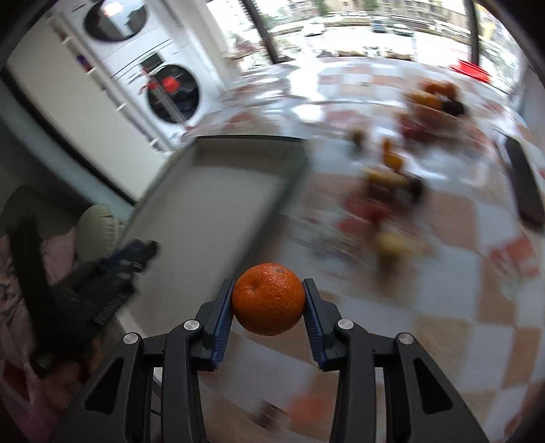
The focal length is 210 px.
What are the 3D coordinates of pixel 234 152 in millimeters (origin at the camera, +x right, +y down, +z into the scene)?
(-44, -110, 268)

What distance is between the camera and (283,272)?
103mm

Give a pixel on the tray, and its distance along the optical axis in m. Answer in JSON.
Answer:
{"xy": [211, 211], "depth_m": 0.246}

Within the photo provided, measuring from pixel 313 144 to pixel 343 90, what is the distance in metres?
0.164

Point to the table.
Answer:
(443, 324)

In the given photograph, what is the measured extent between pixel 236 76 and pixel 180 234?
5.625 feet

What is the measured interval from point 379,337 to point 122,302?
16.5cm

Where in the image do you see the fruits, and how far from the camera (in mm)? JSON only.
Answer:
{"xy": [392, 177], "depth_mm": 161}

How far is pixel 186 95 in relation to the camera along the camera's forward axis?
3.874ft

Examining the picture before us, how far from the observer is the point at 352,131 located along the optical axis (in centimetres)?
20.4

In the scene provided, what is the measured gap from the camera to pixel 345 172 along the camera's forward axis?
0.207m

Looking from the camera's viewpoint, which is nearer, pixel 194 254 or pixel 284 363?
pixel 284 363

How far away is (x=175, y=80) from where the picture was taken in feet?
3.482

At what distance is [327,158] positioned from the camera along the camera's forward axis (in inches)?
8.85

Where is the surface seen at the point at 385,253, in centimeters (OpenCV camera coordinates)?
(9.3, 1.6, 14.6)

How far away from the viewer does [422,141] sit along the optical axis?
0.612ft

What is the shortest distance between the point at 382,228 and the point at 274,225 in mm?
103

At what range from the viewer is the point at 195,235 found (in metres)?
0.236

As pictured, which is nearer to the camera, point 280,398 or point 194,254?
point 280,398

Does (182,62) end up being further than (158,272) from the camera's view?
Yes
